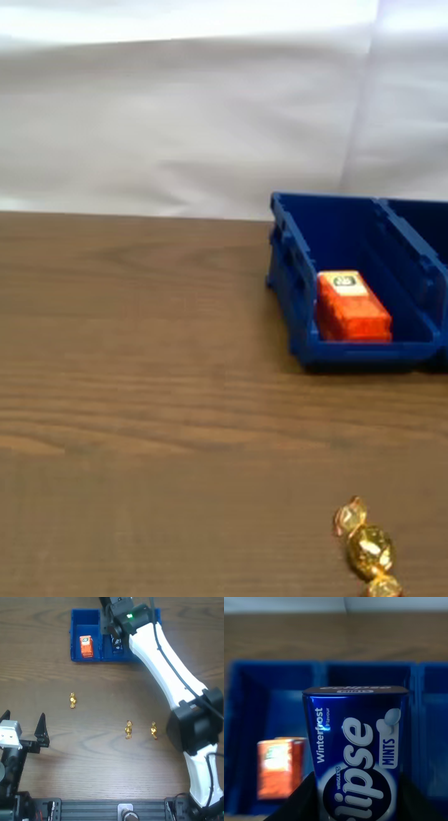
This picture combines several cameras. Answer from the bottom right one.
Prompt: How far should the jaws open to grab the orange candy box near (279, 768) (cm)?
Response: Measured across, the orange candy box near (279, 768) comes to 5 cm.

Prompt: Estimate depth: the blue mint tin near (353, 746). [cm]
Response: The distance between the lens and the blue mint tin near (353, 746) is 7 cm.

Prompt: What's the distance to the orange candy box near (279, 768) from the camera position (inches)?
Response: Relative to the camera, the orange candy box near (279, 768) sits at a depth of 9 in.

